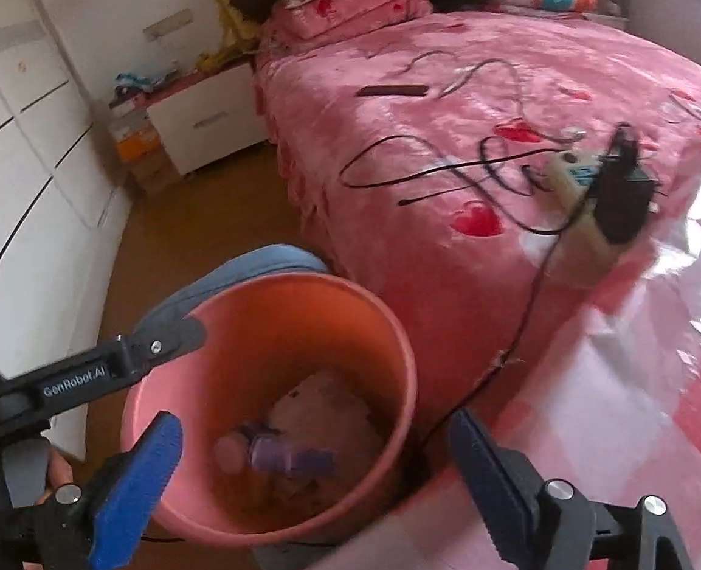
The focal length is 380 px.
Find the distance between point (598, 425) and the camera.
Roughly 10.4 cm.
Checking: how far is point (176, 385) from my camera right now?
The depth is 28.6 cm.
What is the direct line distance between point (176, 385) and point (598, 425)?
About 30.1 cm apart.
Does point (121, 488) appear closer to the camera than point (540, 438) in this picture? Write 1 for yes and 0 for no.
1
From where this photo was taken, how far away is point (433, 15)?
133.1 cm from the camera.
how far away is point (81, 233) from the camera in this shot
Depth: 118.1 cm.
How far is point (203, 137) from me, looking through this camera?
Maybe 154.0 cm.
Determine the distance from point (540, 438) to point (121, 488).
Roughly 12.1 cm.
